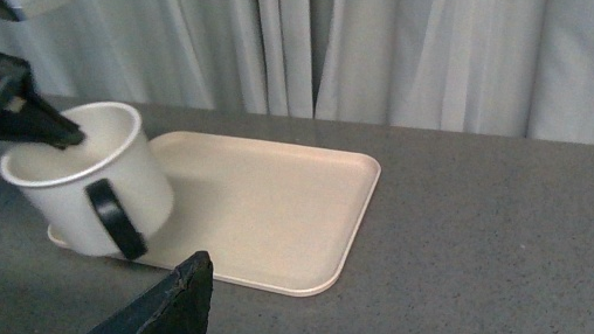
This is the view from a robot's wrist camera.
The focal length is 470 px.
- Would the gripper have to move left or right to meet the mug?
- left
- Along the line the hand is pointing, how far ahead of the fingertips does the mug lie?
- roughly 0.208 metres
